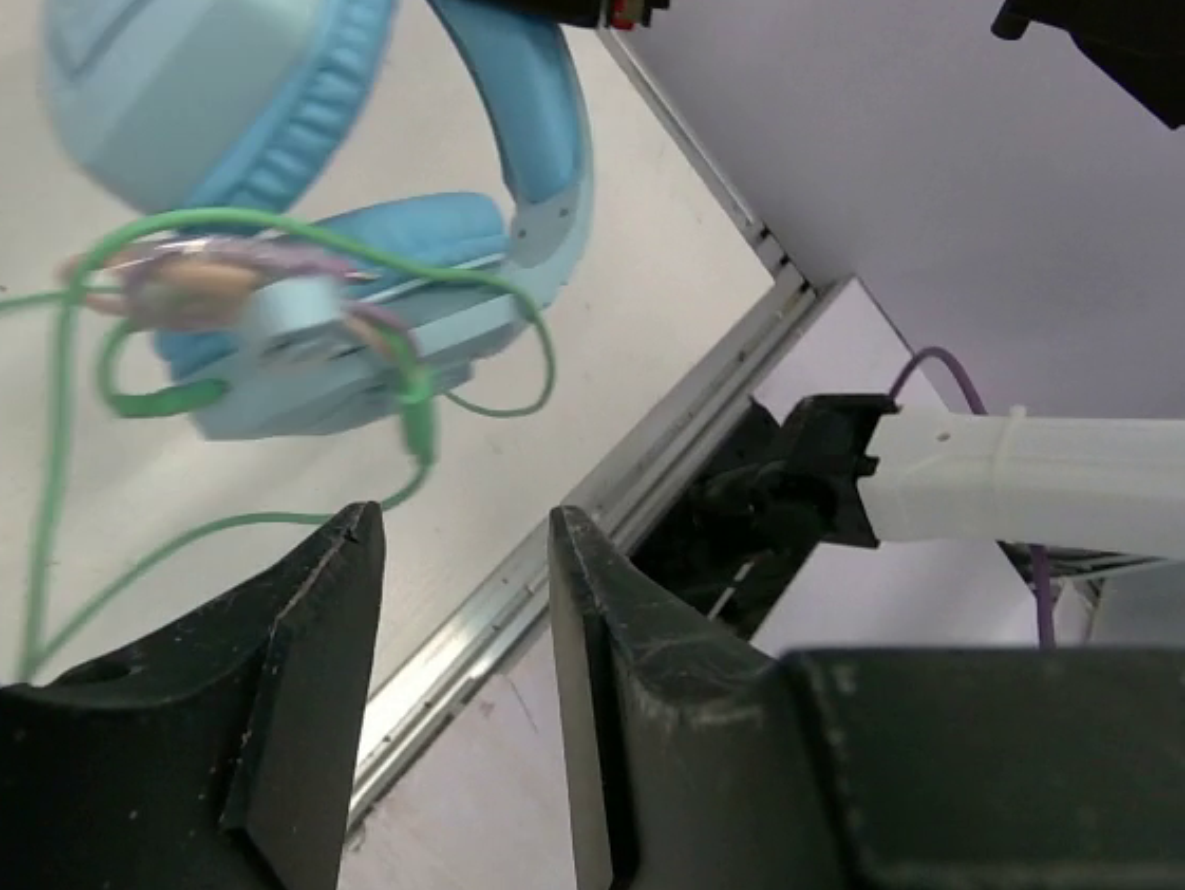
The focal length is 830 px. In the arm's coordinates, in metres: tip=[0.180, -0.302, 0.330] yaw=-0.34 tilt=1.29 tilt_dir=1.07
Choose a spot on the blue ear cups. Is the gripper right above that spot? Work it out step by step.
Blue ear cups: pixel (216, 62)
Where the gripper would land: (174, 655)
Error right in the image ≈ -0.053 m (as if seen from straight overhead; perspective puts the point's pixel right of the landing spot)
Error up in the image ≈ 0.084 m
Image right, in the arm's axes = (cos(yaw), sin(yaw)) = (cos(-0.34), sin(-0.34)) = (0.943, -0.333)
Image up, in the arm's axes = (-sin(yaw), cos(yaw)) = (0.333, 0.943)
Move = error right × image right + error up × image up = -0.053 × (0.943, -0.333) + 0.084 × (0.333, 0.943) = (-0.022, 0.097) m
Goal = tip + move = (0.180, -0.302) + (-0.022, 0.097) = (0.158, -0.205) m
Distance to move = √((-0.022)² + 0.097²) = 0.099 m
Lined up (within 0.02 m)? 0.099 ≥ 0.02, so no
